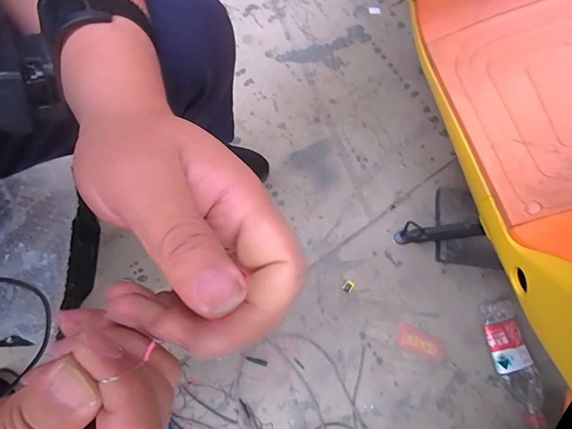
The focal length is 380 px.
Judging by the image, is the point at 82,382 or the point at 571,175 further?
the point at 571,175

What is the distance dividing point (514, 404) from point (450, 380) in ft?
0.399

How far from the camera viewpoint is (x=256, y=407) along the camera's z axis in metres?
0.652

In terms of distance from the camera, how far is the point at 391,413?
2.215 ft

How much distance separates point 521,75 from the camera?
605 millimetres

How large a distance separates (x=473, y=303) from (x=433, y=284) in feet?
0.281

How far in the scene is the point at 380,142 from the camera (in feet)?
2.786

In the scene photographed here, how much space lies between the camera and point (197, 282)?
0.392 feet

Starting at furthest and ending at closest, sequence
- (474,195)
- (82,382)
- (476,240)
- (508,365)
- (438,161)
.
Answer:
(438,161) → (476,240) → (508,365) → (474,195) → (82,382)

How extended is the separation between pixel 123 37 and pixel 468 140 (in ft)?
1.817

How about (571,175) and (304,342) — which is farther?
(304,342)

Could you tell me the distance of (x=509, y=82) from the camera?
1.991 feet

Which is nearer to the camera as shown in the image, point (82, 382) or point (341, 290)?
point (82, 382)

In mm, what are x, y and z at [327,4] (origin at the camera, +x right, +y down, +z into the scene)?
(98, -509, 947)

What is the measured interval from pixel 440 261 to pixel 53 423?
0.764 meters

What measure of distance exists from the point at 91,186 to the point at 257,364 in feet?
2.010

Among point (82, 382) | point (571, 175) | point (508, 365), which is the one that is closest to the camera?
point (82, 382)

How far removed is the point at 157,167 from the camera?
0.130 meters

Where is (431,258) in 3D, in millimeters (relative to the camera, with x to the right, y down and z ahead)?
(295, 91, 778)

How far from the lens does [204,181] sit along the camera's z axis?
0.136 metres

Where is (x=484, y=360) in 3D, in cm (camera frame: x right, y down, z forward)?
(37.5, 27.7, 72.2)

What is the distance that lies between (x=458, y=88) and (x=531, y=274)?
1.002ft

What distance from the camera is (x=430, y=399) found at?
0.693 m
